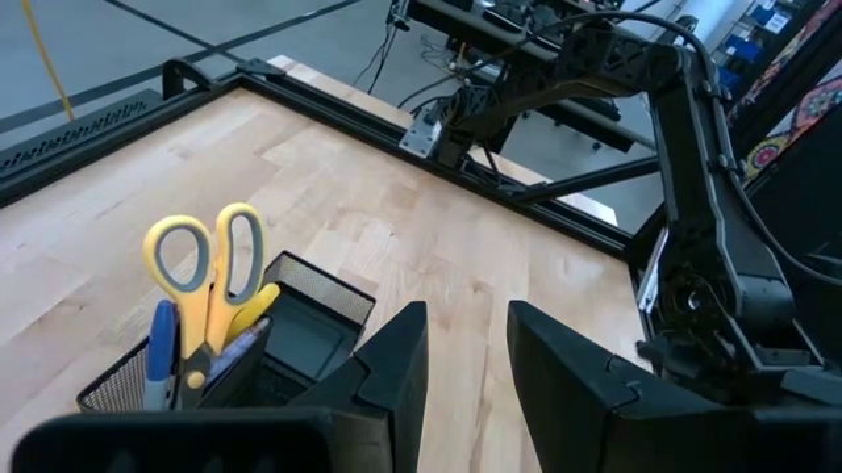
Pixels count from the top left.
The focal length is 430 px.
Taken left-right from the claw, the yellow-handled scissors is located 15cm left.
The off-center distance of the yellow pen at pixel (x=261, y=301) from the gripper centerline is 12cm left.
Measured at the fingertips, my distance to the blue pen at pixel (x=162, y=333) is 22cm.
The approach-axis offset between the TCP and the yellow pen at pixel (x=261, y=301) is 15cm.
